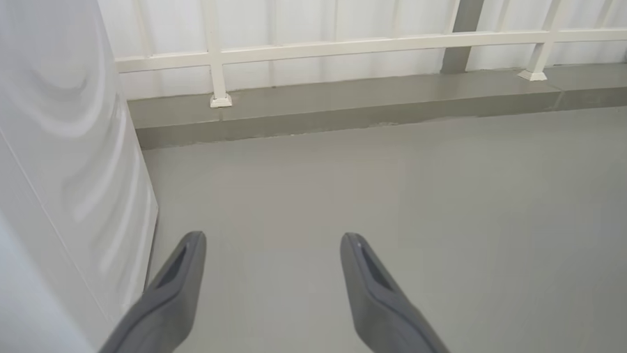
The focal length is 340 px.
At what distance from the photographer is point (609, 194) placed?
82.9 centimetres

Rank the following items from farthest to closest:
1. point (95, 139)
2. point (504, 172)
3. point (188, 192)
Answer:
point (504, 172)
point (188, 192)
point (95, 139)

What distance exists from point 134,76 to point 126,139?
0.54 m

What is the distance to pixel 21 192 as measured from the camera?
25.6 cm

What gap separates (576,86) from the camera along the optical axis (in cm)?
120.1

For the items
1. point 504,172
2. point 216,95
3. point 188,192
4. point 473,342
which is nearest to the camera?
point 473,342

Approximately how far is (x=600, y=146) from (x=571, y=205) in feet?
1.07

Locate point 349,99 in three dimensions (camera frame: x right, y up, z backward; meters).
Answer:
(0.107, 0.235, -1.094)

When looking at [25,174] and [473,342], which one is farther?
[473,342]

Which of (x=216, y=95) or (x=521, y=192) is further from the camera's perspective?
(x=216, y=95)

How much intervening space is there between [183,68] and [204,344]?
0.82 metres

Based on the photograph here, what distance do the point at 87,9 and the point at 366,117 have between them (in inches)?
30.75

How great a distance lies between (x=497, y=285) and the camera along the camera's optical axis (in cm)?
61.3

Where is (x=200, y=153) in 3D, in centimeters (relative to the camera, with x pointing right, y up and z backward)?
(-31.4, 6.4, -92.6)

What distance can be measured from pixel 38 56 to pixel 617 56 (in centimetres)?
180.3

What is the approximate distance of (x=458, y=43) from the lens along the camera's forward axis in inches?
44.30

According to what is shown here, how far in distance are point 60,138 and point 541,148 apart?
3.546 ft

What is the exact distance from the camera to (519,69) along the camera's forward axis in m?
1.30

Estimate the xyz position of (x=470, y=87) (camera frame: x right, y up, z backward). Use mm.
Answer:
(492, 280, -1175)

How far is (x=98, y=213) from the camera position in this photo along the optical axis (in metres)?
0.40

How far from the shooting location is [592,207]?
2.609 ft

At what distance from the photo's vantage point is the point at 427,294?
588 mm

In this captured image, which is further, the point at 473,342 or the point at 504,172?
the point at 504,172
